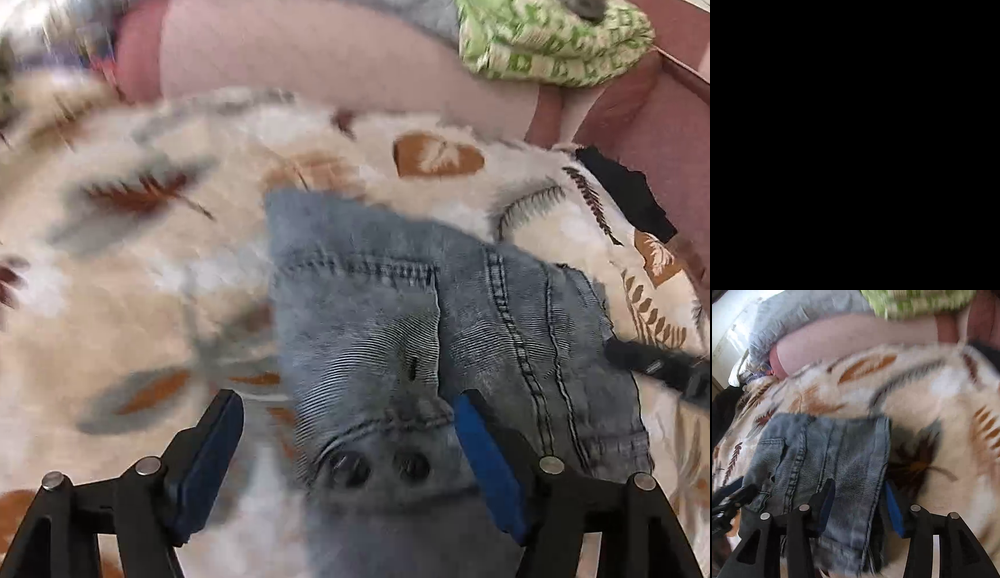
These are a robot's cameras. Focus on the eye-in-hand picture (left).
- camera range gap the pink sofa at <348, 57> over the grey-blue denim pants at <406, 344> (millimeters): 268
- closest between the spot at <413, 114> and the leaf-patterned blanket at <60, 310>: leaf-patterned blanket at <60, 310>
- the spot at <350, 183> minus the spot at <380, 451> depth (millimeters): 188
- line length the grey-blue denim pants at <406, 344> to the leaf-patterned blanket at <60, 310> (millimeters): 201
